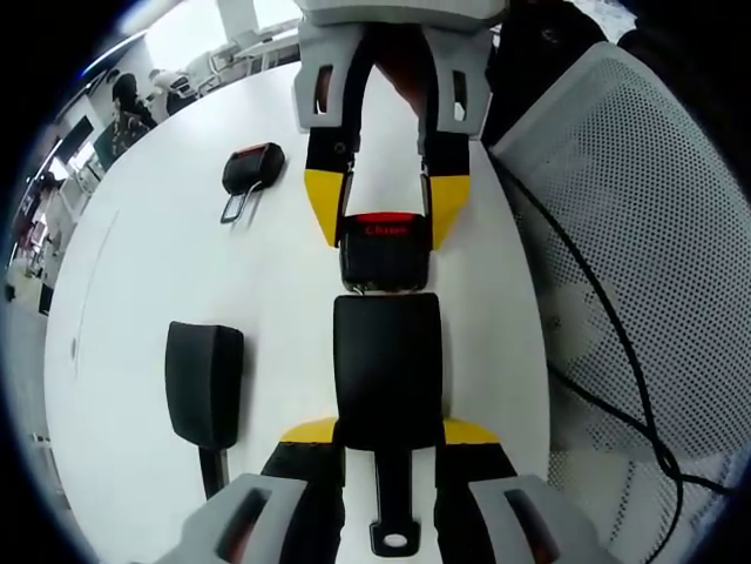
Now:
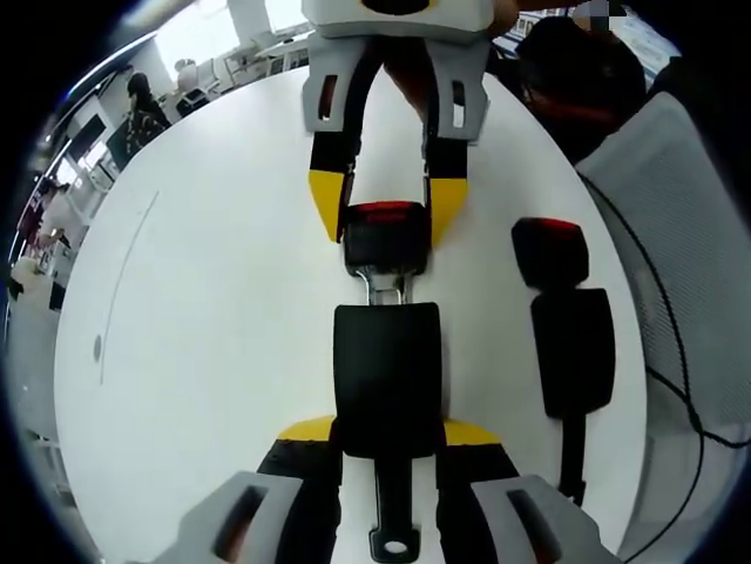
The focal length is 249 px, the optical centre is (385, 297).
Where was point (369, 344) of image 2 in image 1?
moved
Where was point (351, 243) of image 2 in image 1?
moved
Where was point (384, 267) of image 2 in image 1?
moved
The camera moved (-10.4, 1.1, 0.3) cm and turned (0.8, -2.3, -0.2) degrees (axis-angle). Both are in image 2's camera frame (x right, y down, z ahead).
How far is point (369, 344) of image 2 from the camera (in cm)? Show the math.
Match in image 1: it moved, so can't triangulate
Depth ≈ 10.5 cm
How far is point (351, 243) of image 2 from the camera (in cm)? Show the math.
Match in image 1: it moved, so can't triangulate
Depth ≈ 13.9 cm
